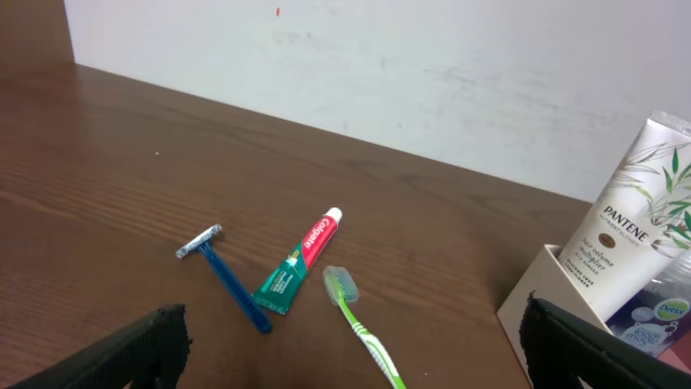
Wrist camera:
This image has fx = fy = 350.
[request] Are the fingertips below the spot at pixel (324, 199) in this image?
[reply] yes
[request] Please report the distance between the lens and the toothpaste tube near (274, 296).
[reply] roughly 11 inches
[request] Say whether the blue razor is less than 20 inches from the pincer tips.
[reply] yes
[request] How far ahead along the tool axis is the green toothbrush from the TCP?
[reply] roughly 7 inches
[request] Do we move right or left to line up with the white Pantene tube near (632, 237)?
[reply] right
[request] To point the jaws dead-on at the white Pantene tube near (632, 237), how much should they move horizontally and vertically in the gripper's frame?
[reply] 7 inches right, then 2 inches down
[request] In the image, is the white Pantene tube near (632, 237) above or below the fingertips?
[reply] above
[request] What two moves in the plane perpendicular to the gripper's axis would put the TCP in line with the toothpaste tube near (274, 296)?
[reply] 2 inches left, then 5 inches down
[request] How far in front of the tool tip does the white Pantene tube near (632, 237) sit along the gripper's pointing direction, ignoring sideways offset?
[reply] roughly 5 inches
